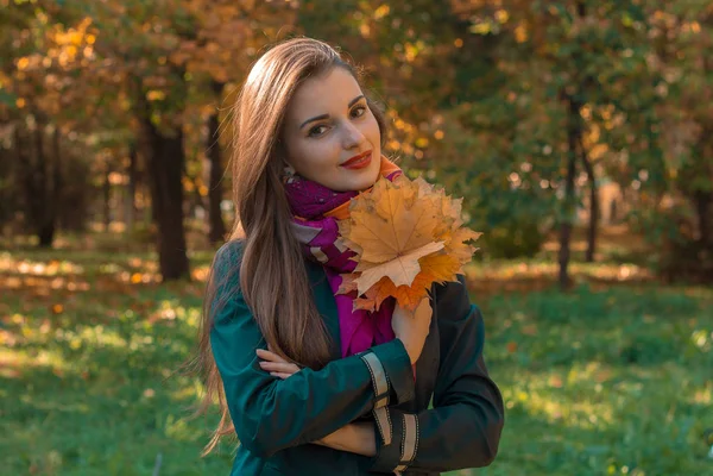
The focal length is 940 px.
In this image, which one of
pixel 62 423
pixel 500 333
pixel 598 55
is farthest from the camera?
pixel 598 55

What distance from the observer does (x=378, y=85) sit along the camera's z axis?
573 inches

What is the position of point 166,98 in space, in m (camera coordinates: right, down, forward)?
(-2.77, -2.04, 13.80)

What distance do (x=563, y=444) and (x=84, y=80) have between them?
991 cm

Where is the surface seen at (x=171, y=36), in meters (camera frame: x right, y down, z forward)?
(-2.21, -2.40, 11.26)

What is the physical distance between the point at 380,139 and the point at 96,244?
28402 mm

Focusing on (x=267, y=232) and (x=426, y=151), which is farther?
(x=426, y=151)

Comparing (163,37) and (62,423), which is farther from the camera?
(163,37)

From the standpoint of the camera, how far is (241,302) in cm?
223

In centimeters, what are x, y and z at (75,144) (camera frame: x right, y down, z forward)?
(-983, -326, 3300)

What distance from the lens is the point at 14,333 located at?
10273 mm

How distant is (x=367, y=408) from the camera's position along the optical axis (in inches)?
82.8

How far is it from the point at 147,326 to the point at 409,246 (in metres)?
8.49

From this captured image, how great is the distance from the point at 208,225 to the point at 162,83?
8.50 metres

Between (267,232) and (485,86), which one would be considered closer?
(267,232)

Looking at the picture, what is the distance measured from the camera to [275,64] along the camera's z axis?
7.48 ft

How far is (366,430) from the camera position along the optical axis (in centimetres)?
215

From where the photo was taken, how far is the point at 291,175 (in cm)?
233

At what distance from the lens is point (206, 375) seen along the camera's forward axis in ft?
8.60

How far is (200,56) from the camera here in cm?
1191

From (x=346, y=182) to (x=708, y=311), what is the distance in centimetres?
1096

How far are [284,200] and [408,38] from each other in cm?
1378

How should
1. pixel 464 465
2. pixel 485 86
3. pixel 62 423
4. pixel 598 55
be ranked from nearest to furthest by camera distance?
pixel 464 465 < pixel 62 423 < pixel 598 55 < pixel 485 86
